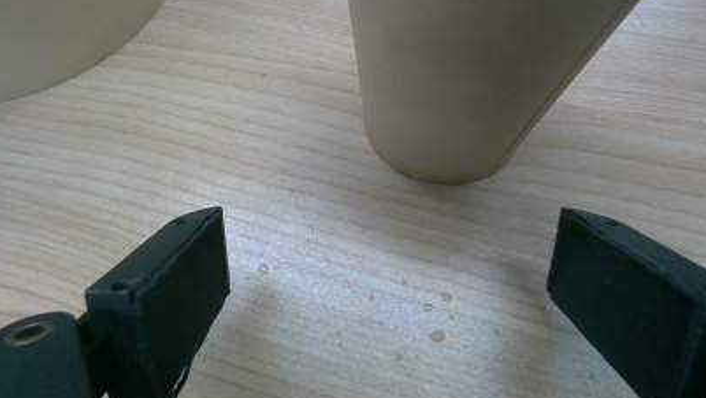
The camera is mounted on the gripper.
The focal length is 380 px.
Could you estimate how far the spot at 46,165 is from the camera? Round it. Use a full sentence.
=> The camera is separated from the spot at 46,165 by 5 in.
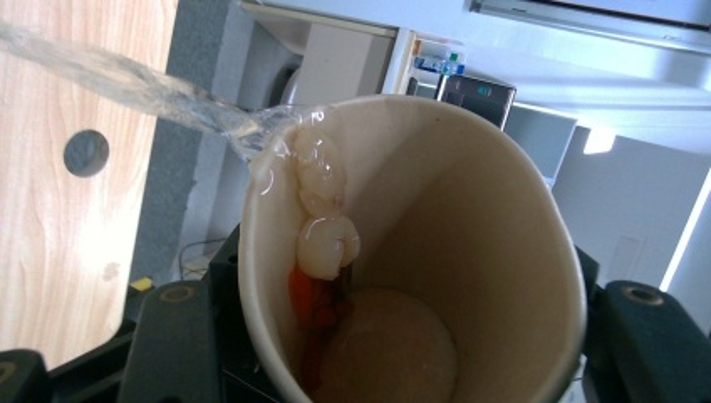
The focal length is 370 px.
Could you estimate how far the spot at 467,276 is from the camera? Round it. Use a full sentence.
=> The camera is separated from the spot at 467,276 by 4 in.
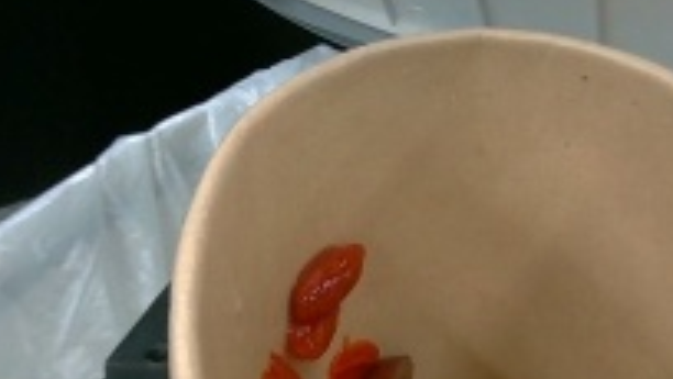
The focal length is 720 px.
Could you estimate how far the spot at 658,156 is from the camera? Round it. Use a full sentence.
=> The camera is separated from the spot at 658,156 by 4 in.
